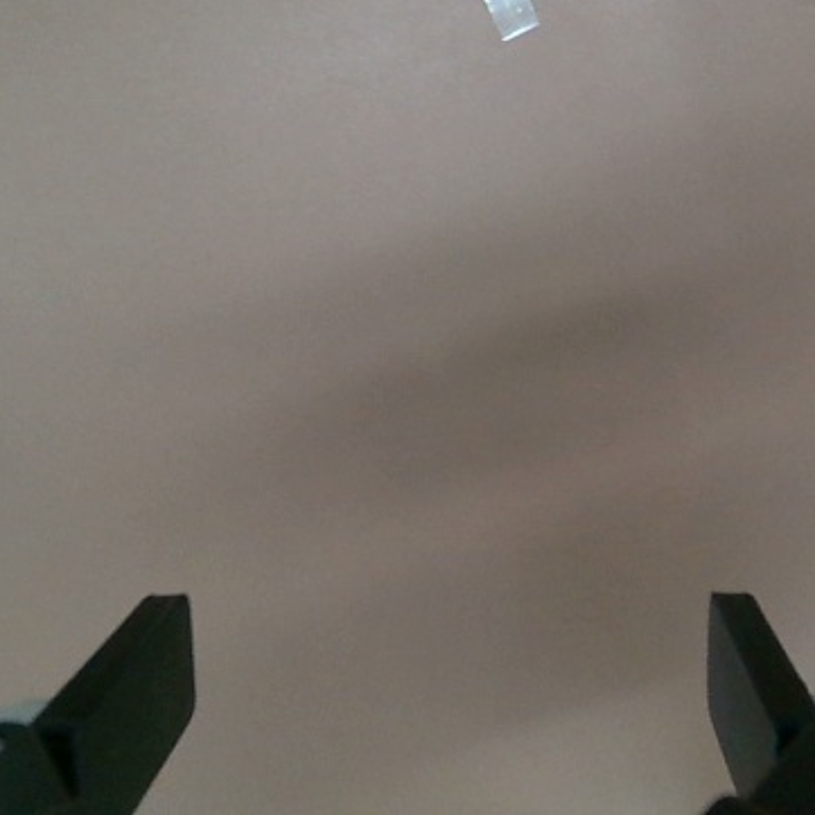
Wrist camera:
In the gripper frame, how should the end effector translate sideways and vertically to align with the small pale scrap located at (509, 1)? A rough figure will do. Go 1 cm right and 20 cm up.
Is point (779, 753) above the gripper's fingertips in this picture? No.
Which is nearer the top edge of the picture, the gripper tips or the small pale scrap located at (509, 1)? The small pale scrap located at (509, 1) is closer to the top edge than the gripper tips.
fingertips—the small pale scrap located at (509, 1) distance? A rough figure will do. I'd put it at 42 cm.
